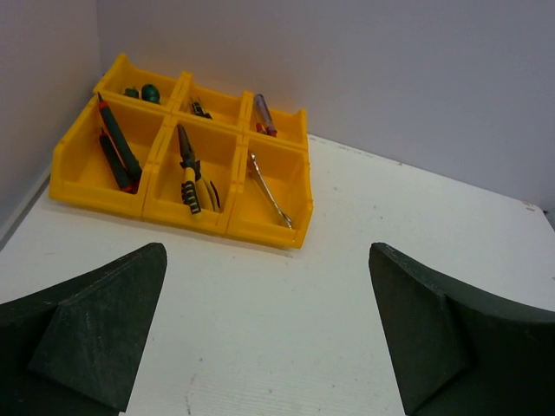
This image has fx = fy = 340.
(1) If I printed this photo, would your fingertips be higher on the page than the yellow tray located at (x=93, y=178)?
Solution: no
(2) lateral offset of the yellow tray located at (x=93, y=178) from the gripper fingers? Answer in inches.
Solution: 10.7 to the left
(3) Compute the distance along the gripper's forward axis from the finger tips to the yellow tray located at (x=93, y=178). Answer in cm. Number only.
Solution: 27.5
